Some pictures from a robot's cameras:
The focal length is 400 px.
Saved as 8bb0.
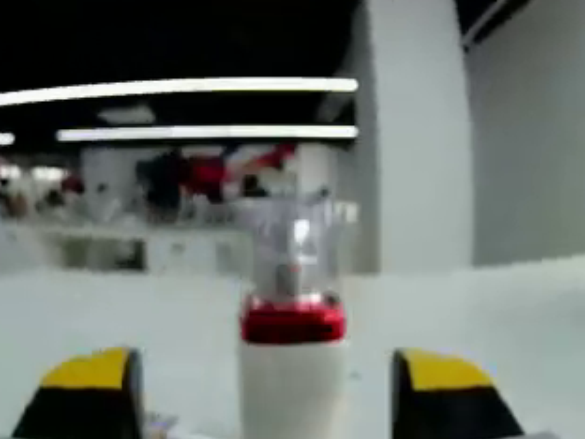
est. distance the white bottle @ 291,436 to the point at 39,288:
76.7 centimeters
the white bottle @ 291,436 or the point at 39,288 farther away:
the point at 39,288
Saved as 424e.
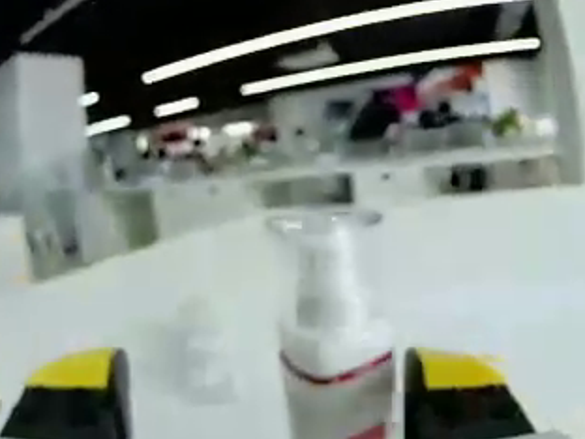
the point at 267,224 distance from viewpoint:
84.7 centimeters
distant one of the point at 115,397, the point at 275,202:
the point at 275,202
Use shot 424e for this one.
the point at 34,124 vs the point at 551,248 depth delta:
338.9 centimeters
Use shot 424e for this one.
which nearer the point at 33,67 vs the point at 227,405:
the point at 227,405
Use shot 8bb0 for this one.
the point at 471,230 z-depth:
260.5 centimeters
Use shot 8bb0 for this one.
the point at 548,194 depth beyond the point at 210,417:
229.8 centimeters
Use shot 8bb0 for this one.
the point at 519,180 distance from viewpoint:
298.5 centimeters
